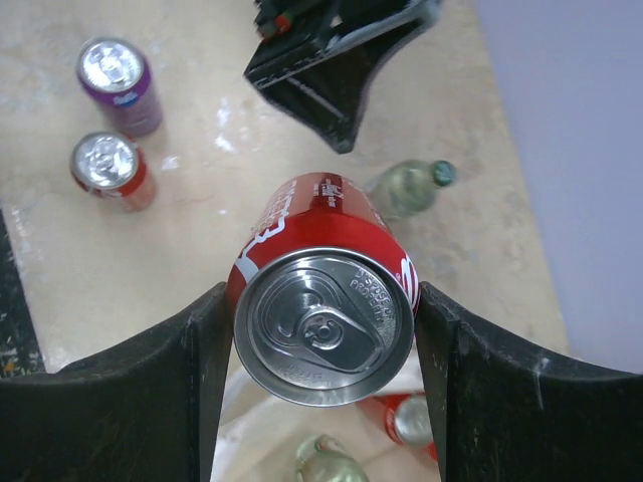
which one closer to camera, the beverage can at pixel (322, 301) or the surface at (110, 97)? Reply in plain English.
Should be the beverage can at pixel (322, 301).
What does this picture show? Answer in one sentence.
A black gripper holds a red drink can, with more cans and bottles below it.
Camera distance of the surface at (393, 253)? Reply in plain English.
12.3cm from the camera.
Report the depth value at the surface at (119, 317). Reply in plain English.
Depth: 44.7cm.
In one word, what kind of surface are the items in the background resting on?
Floor
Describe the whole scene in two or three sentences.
Two black gripper fingers hold a red can with its silver top and pull tab facing the camera. Behind it, a purple can, other red cans and pale green bottles are spread over a beige surface, some of them near or in whitish, translucent material. Another black mechanical part reaches in from the top, and a plain pale lavender-grey surface fills the upper right.
